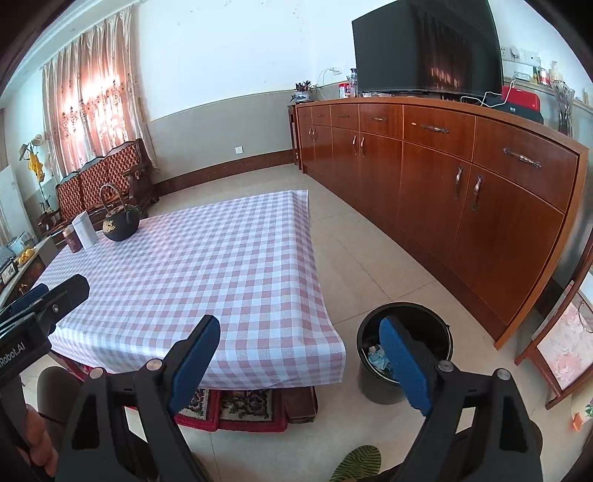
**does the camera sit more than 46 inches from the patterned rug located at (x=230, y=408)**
Nope.

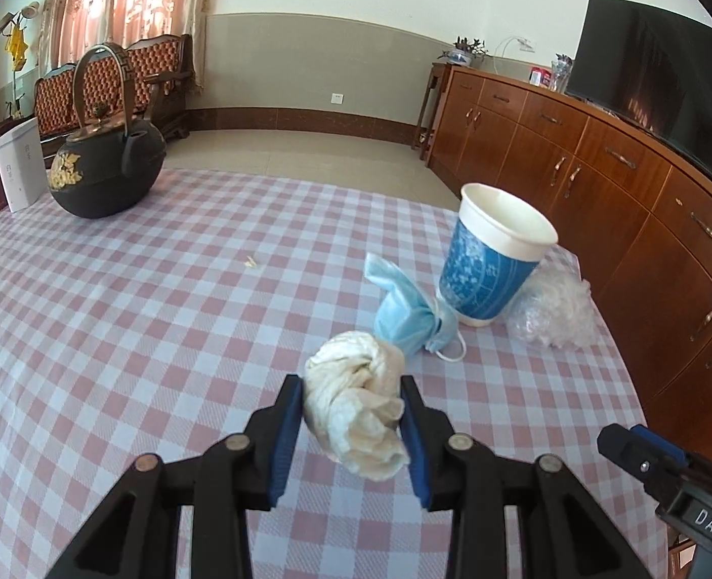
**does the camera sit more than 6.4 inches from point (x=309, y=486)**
Nope.

